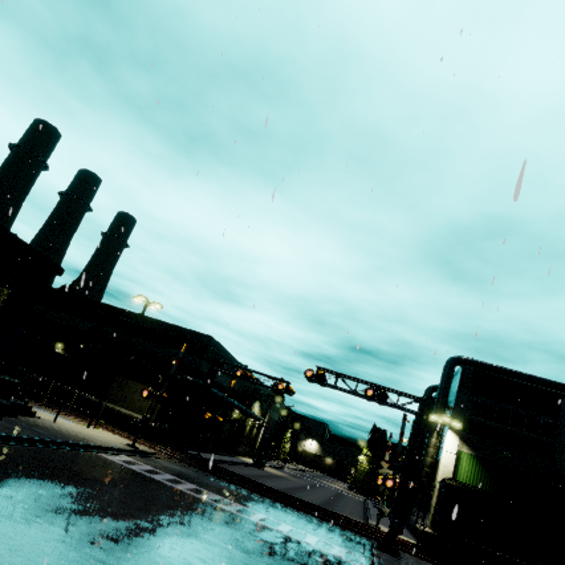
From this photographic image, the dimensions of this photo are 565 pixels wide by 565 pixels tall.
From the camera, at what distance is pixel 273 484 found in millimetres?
40460

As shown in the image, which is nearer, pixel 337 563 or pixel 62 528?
pixel 62 528

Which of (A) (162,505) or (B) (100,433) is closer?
(A) (162,505)

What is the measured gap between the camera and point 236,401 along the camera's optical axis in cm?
5506

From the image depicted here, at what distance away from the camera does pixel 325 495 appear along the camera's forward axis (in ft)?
168

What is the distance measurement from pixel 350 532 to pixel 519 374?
69.4 ft

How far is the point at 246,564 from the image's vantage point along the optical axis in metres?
12.5

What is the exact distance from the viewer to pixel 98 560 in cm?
898

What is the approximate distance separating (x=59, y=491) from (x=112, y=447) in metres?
11.9

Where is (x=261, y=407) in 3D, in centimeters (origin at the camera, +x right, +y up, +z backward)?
(-334, -2120, -6797)

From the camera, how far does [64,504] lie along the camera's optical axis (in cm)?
1185

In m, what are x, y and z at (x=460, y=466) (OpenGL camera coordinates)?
(14.53, -15.36, -33.80)

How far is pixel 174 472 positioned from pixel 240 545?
12.2 metres

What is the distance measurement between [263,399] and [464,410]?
37693mm

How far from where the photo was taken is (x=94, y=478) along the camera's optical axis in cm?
1639

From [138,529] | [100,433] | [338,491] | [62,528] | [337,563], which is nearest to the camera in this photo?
[62,528]

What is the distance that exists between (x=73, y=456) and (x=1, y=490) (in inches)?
329

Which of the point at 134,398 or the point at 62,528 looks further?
the point at 134,398

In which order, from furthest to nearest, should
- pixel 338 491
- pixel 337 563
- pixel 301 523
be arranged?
pixel 338 491
pixel 301 523
pixel 337 563

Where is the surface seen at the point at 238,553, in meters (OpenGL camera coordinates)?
(-1.44, -8.94, -13.27)

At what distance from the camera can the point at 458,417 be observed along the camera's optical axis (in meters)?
35.2

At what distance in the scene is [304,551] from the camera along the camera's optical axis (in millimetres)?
17051

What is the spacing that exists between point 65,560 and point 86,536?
180 centimetres
